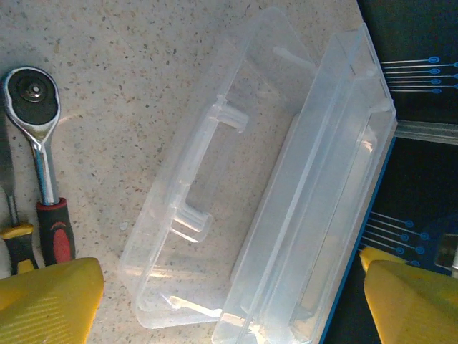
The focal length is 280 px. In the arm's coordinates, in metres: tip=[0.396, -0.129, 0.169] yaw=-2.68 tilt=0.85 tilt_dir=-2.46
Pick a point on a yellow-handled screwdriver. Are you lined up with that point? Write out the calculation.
Yellow-handled screwdriver: pixel (18, 240)
Going straight down, the gripper lands at: (70, 175)
Offset right in the picture ≈ -0.039 m
Offset up in the picture ≈ -0.031 m
Picture right, in the arm's axes = (cos(yaw), sin(yaw)) = (cos(-2.68), sin(-2.68)) = (-0.895, -0.445)
Picture up, in the arm's axes = (-sin(yaw), cos(yaw)) = (0.445, -0.895)
Move = offset right × picture right + offset up × picture up = -0.039 × (-0.895, -0.445) + (-0.031) × (0.445, -0.895) = (0.021, 0.045) m
New position = tip + move = (0.396, -0.129) + (0.021, 0.045) = (0.417, -0.084) m
Distance to move = √(0.021² + 0.045²) = 0.050 m
Lined up (within 0.02 m)? 0.050 ≥ 0.02, so no
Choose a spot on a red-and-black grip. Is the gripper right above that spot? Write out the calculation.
Red-and-black grip: pixel (56, 233)
Going straight down, the gripper lands at: (70, 175)
Offset right in the picture ≈ -0.020 m
Offset up in the picture ≈ -0.031 m
Picture right, in the arm's axes = (cos(yaw), sin(yaw)) = (cos(-2.68), sin(-2.68)) = (-0.895, -0.445)
Picture up, in the arm's axes = (-sin(yaw), cos(yaw)) = (0.445, -0.895)
Move = offset right × picture right + offset up × picture up = -0.020 × (-0.895, -0.445) + (-0.031) × (0.445, -0.895) = (0.004, 0.037) m
New position = tip + move = (0.396, -0.129) + (0.004, 0.037) = (0.400, -0.092) m
Distance to move = √(0.004² + 0.037²) = 0.037 m
Lined up (within 0.02 m)? 0.037 ≥ 0.02, so no
